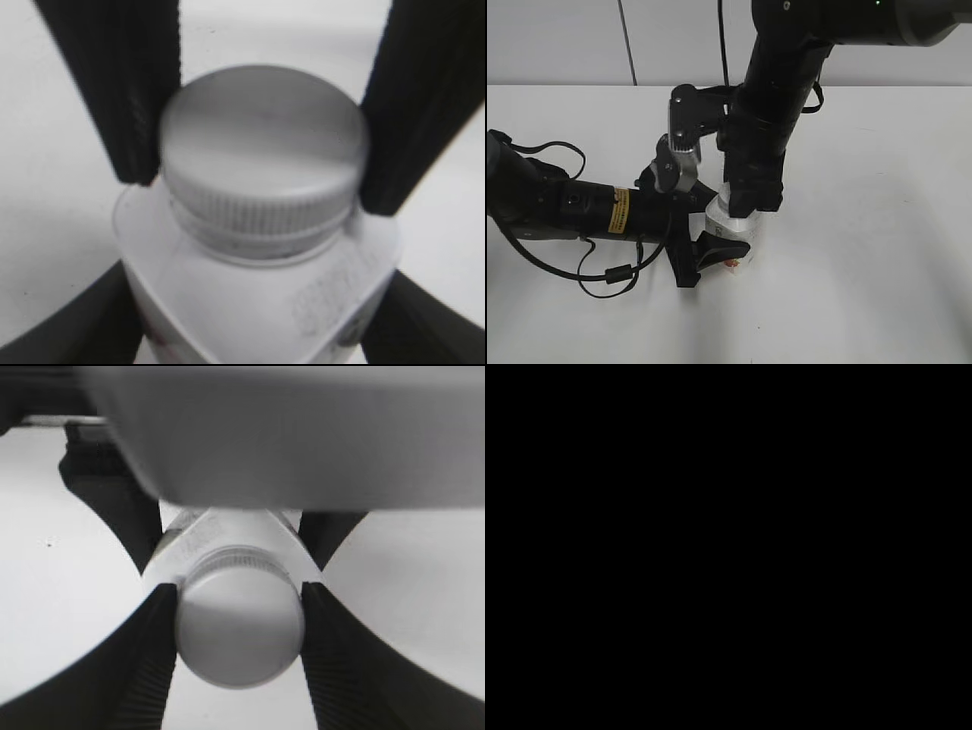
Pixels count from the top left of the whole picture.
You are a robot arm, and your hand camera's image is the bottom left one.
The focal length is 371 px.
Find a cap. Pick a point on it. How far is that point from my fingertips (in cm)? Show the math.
Where the fingertips would meet: pixel (240, 612), depth: about 12.1 cm
Cap: pixel (238, 628), depth: about 10.7 cm
Forward = object depth - fingertip depth = 10.7 - 12.1 = -1.4 cm
Right of the fingertips: about 0.0 cm
Down from the fingertips: about 0.1 cm
Distance = sqrt(forward^2 + right^2 + down^2) = sqrt((-1.4)^2 + 0.0^2 + 0.1^2) = 1.4 cm
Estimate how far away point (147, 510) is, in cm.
13.8
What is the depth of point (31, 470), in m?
0.211
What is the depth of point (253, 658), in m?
0.109
